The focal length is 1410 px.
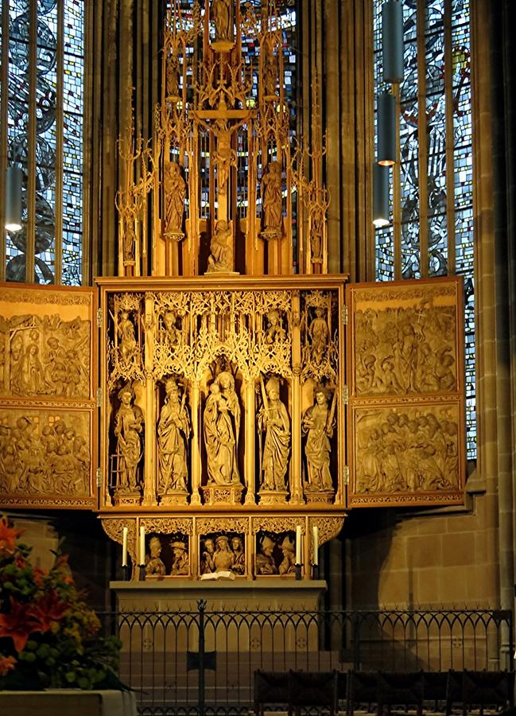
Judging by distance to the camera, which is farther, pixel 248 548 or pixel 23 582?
pixel 248 548

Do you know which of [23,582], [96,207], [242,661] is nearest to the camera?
[23,582]

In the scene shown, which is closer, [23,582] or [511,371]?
[23,582]

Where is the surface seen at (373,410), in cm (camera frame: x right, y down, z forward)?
(145, 67, 1777)

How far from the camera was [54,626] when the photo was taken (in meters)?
4.19

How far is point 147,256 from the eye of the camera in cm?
2005

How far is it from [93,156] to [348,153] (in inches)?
147

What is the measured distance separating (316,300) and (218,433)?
6.87 ft

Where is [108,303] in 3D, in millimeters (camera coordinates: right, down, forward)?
(-1916, -698, 18078)

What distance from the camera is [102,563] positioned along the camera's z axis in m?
19.6

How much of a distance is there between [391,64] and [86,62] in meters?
7.51

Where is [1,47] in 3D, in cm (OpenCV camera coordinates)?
(-366, -443, 2012)

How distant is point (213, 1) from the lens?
19375mm

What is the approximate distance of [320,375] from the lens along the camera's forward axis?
17828 mm

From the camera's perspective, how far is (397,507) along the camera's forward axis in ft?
61.4

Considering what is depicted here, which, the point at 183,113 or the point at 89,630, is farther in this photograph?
the point at 183,113

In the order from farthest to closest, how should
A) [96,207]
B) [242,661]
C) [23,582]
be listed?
[96,207]
[242,661]
[23,582]

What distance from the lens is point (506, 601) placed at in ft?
56.4

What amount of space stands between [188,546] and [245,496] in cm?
94

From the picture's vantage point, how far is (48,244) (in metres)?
20.1

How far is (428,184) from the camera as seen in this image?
19.9m

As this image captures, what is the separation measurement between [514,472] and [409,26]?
710cm

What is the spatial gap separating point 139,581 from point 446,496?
3905 mm
